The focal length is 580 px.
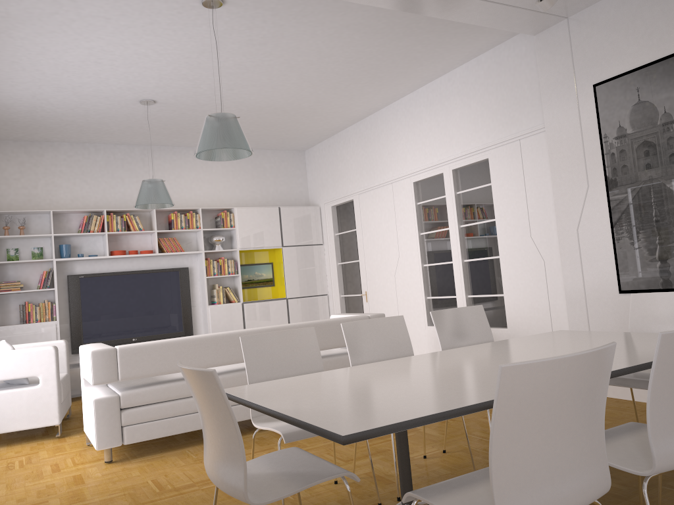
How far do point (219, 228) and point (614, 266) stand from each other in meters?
5.71

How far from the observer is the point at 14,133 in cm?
760

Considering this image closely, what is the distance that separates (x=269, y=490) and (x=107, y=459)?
9.03 feet

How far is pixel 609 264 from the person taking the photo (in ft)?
16.1

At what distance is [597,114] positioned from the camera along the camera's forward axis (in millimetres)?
4939

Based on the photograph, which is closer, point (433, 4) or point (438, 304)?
point (433, 4)

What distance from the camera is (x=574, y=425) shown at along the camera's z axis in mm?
1687

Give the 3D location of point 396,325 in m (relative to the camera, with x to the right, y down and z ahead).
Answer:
(0.39, 0.56, 3.82)

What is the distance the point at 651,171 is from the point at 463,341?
6.77ft

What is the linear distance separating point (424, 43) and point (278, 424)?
4248mm

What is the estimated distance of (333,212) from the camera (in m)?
9.38

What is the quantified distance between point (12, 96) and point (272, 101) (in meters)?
2.89

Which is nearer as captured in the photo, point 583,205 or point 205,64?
point 583,205

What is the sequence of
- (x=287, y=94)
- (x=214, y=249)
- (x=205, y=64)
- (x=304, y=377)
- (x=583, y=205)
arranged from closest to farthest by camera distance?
1. (x=304, y=377)
2. (x=583, y=205)
3. (x=205, y=64)
4. (x=287, y=94)
5. (x=214, y=249)

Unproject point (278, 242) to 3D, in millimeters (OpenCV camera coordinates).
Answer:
(-935, 43, 9258)

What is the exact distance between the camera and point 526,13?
197 inches

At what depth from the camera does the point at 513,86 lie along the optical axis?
234 inches

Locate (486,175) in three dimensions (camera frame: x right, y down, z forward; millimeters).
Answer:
(1643, -707, 6403)

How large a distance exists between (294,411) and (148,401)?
2.69m

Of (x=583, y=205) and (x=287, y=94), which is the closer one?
(x=583, y=205)

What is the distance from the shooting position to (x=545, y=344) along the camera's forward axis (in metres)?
3.31

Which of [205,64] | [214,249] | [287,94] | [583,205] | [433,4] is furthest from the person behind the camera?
[214,249]

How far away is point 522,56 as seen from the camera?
19.2 feet
